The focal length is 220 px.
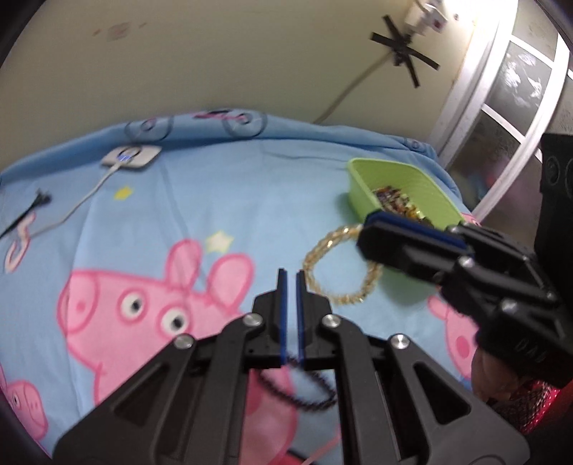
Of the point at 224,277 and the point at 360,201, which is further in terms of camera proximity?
the point at 360,201

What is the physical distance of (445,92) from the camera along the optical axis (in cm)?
40.7

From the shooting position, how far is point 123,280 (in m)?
0.157

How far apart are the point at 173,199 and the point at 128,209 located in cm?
6.0

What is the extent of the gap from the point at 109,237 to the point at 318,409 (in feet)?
0.844

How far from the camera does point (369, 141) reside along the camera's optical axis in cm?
40.8

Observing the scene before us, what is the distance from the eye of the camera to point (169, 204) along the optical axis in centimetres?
22.6

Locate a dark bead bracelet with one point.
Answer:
(304, 388)

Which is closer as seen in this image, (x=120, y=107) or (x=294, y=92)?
(x=120, y=107)

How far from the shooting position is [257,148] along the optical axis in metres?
0.325

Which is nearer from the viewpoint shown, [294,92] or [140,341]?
[140,341]

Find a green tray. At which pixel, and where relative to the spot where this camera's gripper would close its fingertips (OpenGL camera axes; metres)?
(407, 189), offset (0.202, 0.099, -0.208)

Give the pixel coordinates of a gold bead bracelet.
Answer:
[338,266]

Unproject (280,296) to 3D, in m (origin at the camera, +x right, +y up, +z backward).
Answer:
(-0.004, -0.031, -0.094)

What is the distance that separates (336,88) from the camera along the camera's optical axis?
345mm

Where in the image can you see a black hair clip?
(30, 211)

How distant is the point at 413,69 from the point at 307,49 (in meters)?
0.261

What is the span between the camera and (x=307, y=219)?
259mm

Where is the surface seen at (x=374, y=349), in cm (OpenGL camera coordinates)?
(3.2, -4.6, -7.0)

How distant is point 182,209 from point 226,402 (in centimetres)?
22.1

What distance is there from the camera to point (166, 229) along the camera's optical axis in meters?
0.205
